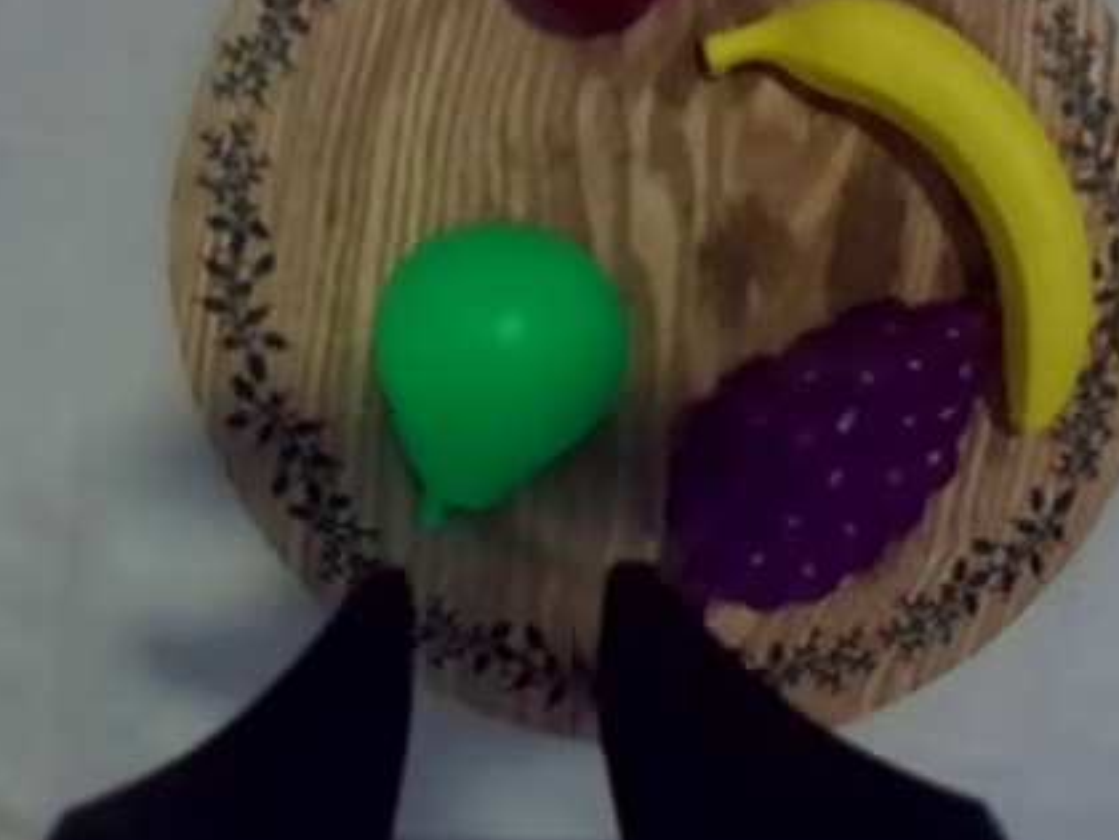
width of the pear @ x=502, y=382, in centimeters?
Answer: It measures about 6.9 centimeters.
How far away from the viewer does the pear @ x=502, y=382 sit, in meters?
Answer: Around 0.266 meters.
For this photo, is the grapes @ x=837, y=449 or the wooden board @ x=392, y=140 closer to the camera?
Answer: It's the grapes.
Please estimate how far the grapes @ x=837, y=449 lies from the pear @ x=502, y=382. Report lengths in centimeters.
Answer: Somewhere around 9.3 centimeters.
